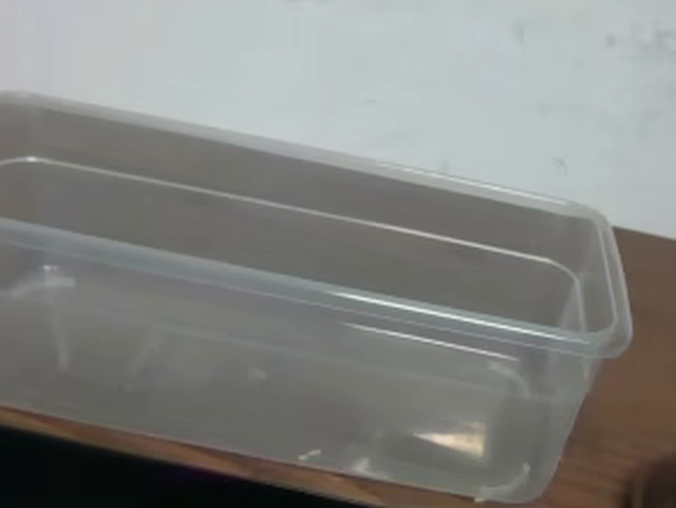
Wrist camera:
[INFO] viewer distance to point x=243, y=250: 0.42 m
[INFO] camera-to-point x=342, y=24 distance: 0.58 m
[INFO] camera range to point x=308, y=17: 0.58 m
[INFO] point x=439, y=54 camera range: 0.57 m
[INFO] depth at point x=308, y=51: 0.60 m
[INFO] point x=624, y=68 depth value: 0.54 m
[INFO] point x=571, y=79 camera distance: 0.55 m
